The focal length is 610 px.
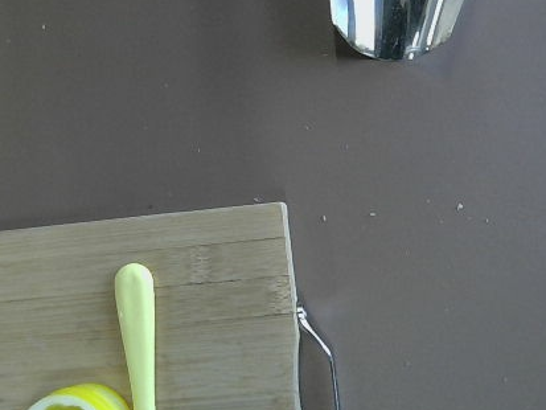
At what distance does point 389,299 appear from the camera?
1.201ft

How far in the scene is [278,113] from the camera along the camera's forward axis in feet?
1.215

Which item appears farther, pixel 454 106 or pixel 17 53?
pixel 17 53

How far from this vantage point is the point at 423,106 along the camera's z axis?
360mm

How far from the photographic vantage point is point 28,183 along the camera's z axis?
15.39 inches

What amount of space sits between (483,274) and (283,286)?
0.391 ft

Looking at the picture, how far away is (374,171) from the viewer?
0.365 m

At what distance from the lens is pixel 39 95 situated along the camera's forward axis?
38.8 centimetres

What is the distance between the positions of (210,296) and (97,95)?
14.3 cm

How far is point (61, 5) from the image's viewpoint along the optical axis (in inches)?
15.14

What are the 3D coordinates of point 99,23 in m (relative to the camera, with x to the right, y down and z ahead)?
(-0.107, -0.112, 0.382)

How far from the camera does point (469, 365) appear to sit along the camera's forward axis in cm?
36.2

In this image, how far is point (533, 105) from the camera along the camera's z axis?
1.154 ft

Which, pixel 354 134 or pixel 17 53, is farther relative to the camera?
pixel 17 53

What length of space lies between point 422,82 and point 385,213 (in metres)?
0.081

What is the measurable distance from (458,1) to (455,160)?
0.091 metres

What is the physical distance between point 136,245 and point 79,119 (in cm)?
8.8

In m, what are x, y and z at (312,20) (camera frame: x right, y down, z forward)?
(0.024, -0.111, 0.366)

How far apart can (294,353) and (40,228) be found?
170 mm

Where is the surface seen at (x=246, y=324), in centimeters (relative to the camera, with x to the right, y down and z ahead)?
(-1.5, 7.0, 36.1)
